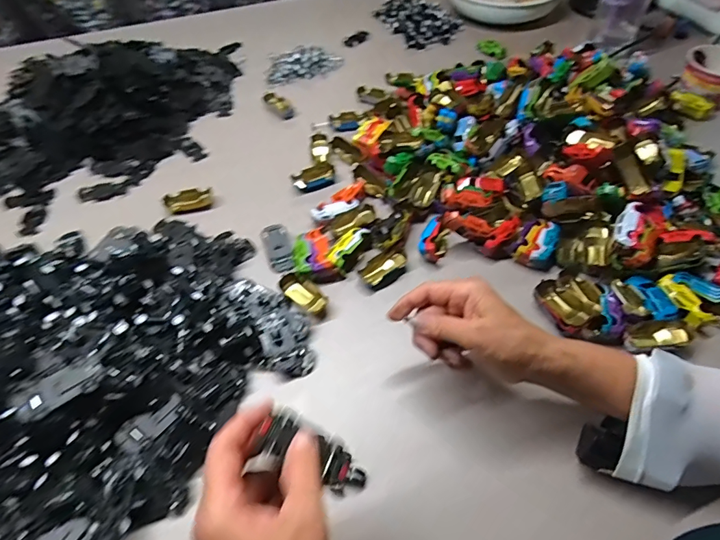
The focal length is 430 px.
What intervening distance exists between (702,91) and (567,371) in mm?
517

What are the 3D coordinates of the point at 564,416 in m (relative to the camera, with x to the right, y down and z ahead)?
(0.191, 0.136, 0.392)

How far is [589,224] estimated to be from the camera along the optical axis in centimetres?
50.2

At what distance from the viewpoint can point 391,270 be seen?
519 millimetres

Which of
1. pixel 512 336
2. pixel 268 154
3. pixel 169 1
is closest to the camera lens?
pixel 512 336

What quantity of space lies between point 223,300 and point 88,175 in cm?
33.3

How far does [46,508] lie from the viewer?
1.166 ft

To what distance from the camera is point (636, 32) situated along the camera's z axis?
2.257ft

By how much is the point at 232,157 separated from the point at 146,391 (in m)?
0.392

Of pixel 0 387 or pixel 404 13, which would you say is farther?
pixel 404 13

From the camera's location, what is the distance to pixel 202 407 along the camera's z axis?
1.301 feet

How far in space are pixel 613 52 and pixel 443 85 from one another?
1.098ft

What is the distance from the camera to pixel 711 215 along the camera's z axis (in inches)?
18.30

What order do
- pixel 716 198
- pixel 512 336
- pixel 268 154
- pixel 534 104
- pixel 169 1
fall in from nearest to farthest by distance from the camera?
1. pixel 512 336
2. pixel 716 198
3. pixel 534 104
4. pixel 268 154
5. pixel 169 1

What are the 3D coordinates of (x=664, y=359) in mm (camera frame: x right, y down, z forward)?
(247, 73, 336)

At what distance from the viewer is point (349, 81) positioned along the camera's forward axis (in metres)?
0.772

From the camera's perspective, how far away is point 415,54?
864mm

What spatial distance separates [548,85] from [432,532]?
0.577m

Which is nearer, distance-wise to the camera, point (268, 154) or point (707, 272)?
point (707, 272)

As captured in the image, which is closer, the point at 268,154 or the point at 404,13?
the point at 268,154

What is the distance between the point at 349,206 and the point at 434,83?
271 millimetres

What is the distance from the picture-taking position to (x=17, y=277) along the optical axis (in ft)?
1.651

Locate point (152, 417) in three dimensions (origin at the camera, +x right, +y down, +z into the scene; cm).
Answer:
(-18.9, 13.4, 40.7)
